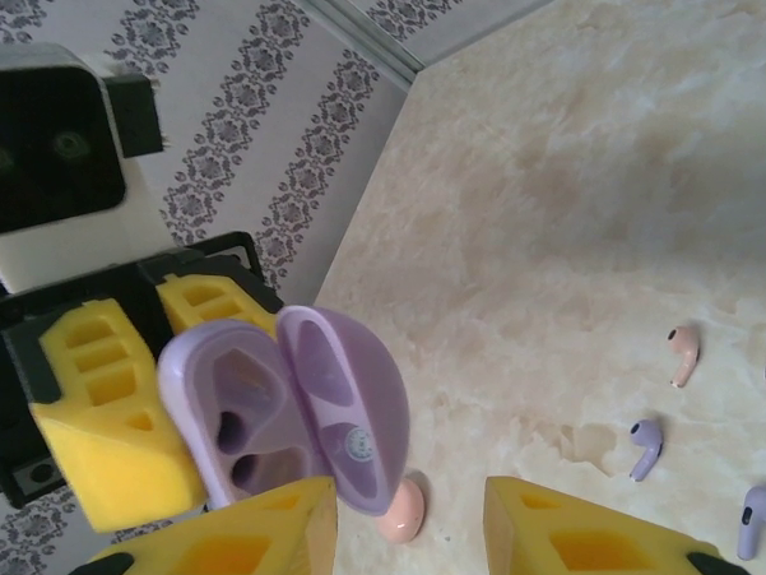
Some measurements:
how far from the open purple case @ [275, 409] are the gripper tips right now
Answer in cm. A rough figure will do. approximately 3 cm
How far left or right should I steer the arm to line up with the purple earbuds (cm)? A rough figure will do. right: 13 cm
Say the depth of the purple earbuds. Answer in cm. A rough figure will do. approximately 27 cm
